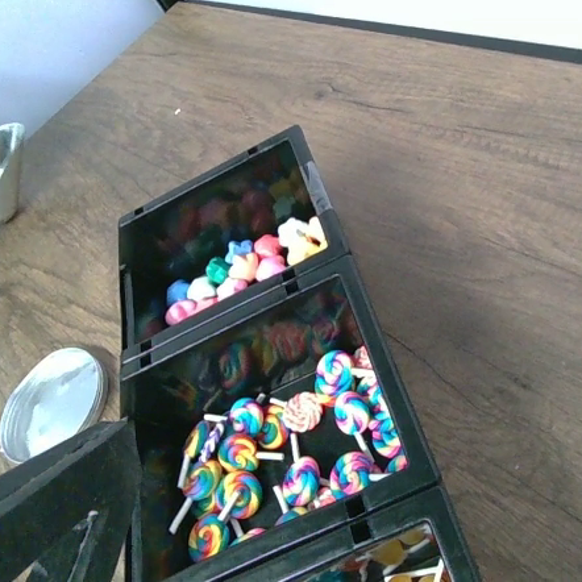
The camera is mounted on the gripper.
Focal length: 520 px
<question>If someone wants to set a spoon beside the lid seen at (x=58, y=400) on the side opposite the gripper, which side, right or left, in the camera's view should they use?</question>
<answer>Left.</answer>
<question>Is a rightward sweep from the image centre the one that risks meeting the black tray seen at (x=170, y=240)?</question>
<answer>No.</answer>
